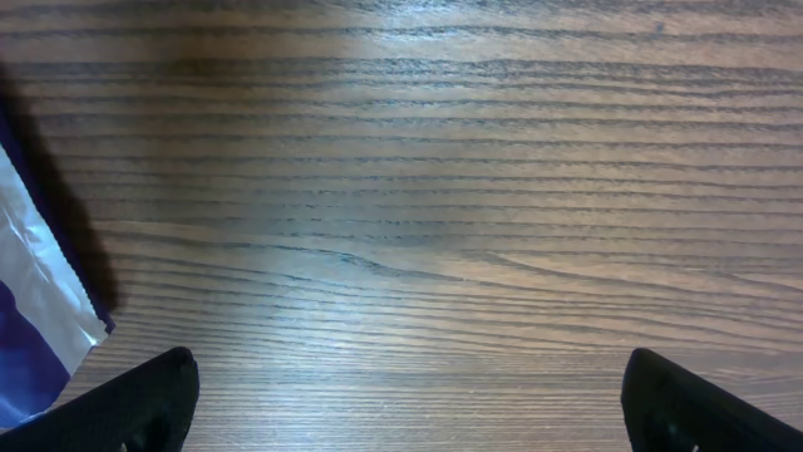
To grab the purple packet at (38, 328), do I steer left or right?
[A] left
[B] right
A

